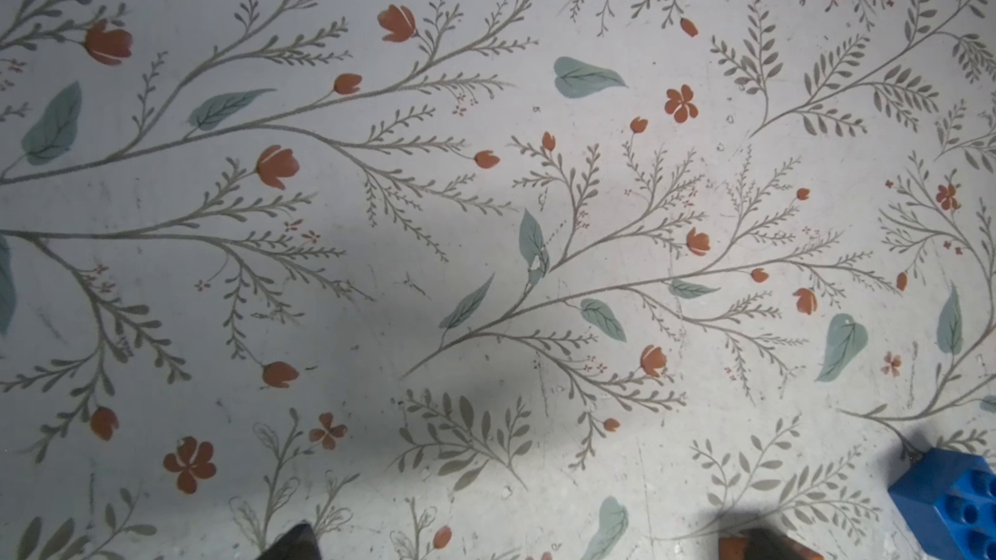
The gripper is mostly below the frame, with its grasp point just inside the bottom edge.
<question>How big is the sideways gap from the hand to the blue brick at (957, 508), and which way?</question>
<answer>0.16 meters to the right</answer>
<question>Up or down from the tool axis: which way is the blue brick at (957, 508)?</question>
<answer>down</answer>
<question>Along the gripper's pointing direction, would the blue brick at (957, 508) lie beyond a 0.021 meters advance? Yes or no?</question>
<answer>yes</answer>
